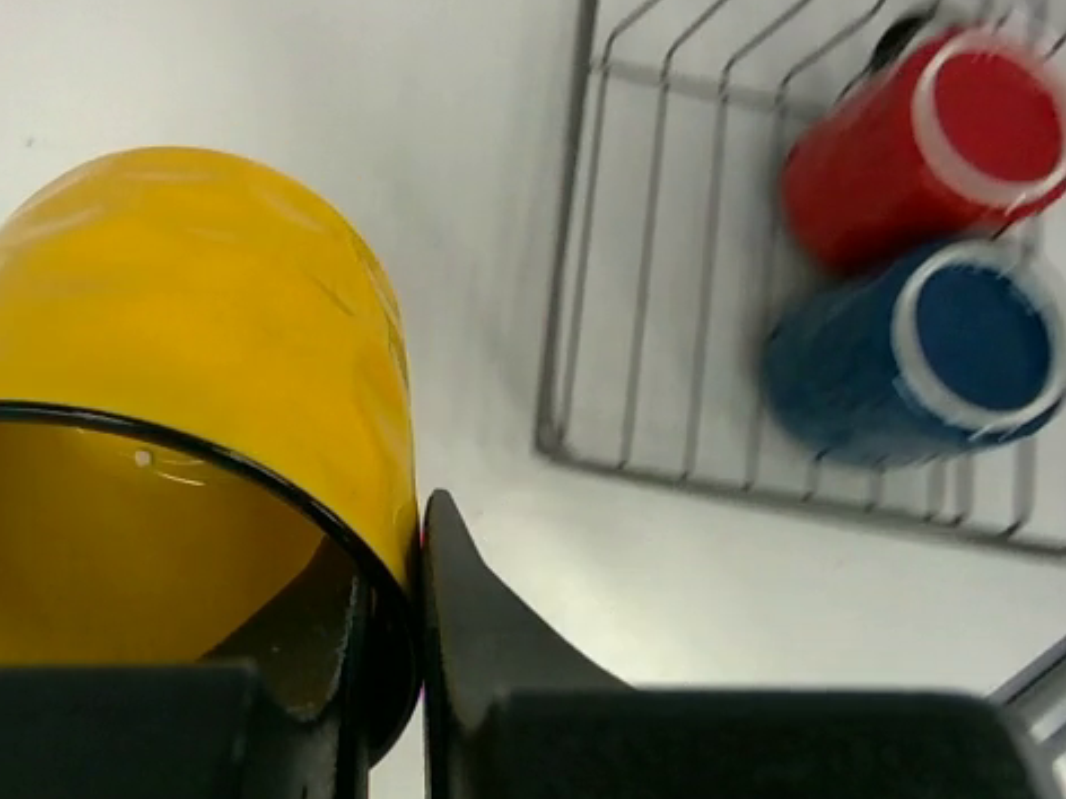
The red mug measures 7.7 centimeters across.
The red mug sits 33.7 centimeters from the camera.
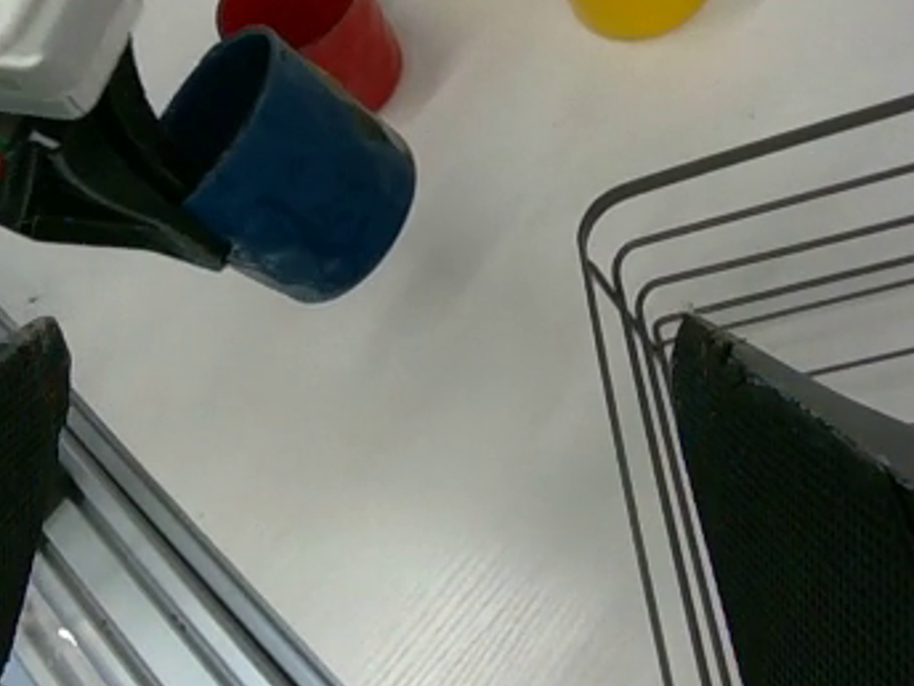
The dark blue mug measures 7.1 centimeters across.
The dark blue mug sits 38.8 centimeters from the camera.
